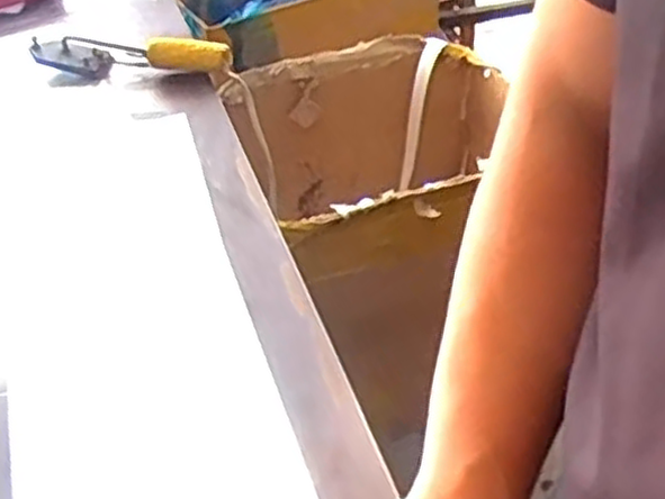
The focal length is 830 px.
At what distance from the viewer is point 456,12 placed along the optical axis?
2.23 m

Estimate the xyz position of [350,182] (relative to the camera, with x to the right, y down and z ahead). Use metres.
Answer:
(0.037, -0.139, 1.716)

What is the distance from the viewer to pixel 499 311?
41.7 centimetres

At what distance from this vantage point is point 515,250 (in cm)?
41.1

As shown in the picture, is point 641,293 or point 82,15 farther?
point 82,15

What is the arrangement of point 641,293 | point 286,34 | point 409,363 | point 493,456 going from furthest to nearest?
point 286,34 > point 409,363 > point 493,456 > point 641,293

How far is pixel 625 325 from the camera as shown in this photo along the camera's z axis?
1.050 feet

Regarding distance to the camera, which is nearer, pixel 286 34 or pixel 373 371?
pixel 373 371

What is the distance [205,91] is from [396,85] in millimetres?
627

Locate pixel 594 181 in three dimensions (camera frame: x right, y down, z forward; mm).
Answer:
(121, -32, 389)

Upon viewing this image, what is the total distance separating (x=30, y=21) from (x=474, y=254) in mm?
947

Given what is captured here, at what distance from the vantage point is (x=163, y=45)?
990 mm

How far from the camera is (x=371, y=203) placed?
1.17 meters

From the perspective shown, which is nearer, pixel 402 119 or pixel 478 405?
pixel 478 405

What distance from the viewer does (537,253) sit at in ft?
1.33

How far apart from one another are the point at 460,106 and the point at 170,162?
0.75 metres

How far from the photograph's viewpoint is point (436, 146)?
1621 mm

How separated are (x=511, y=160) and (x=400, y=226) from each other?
0.81m

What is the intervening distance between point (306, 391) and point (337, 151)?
3.389ft

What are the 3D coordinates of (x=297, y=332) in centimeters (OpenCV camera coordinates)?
(-2.9, 6.8, 68.4)

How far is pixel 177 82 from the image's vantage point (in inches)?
40.71

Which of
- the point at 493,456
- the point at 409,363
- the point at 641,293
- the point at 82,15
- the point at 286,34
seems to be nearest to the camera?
the point at 641,293

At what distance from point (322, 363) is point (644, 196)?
1.326 ft
